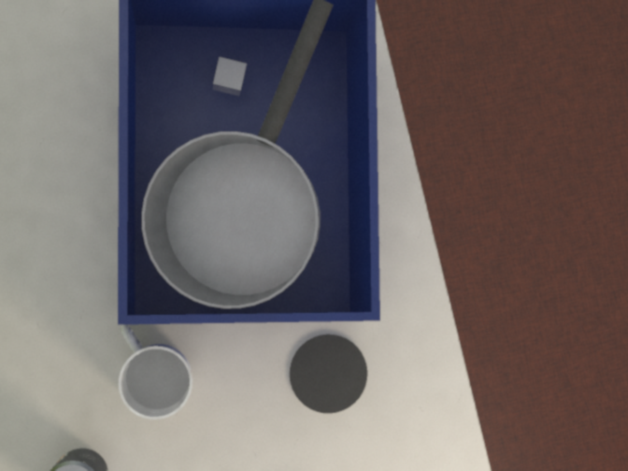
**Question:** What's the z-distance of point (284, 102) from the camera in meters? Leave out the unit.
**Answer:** 1.16

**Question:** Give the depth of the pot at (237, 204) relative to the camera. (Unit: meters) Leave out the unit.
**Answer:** 1.28

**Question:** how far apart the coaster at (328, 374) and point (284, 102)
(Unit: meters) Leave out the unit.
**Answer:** 0.39

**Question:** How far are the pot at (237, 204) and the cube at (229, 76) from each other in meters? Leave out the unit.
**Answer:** 0.18

